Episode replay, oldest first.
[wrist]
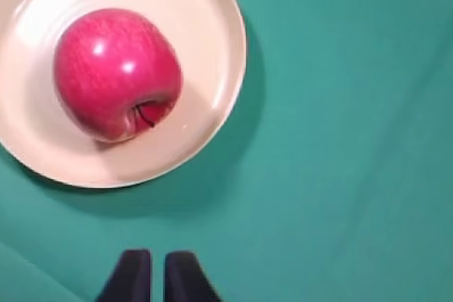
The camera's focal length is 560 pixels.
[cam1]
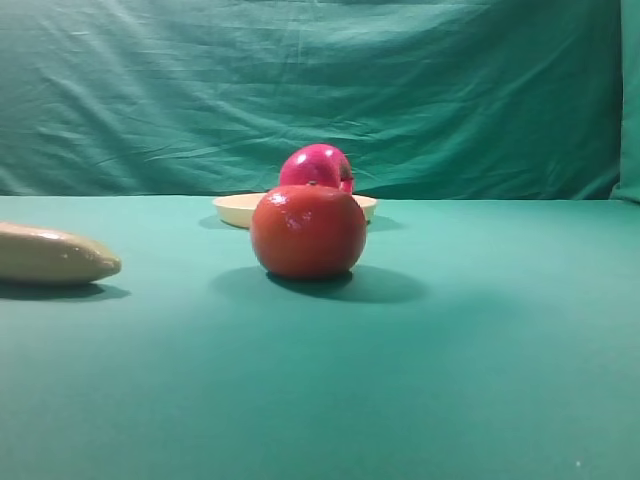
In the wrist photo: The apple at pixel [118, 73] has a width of 7 cm.
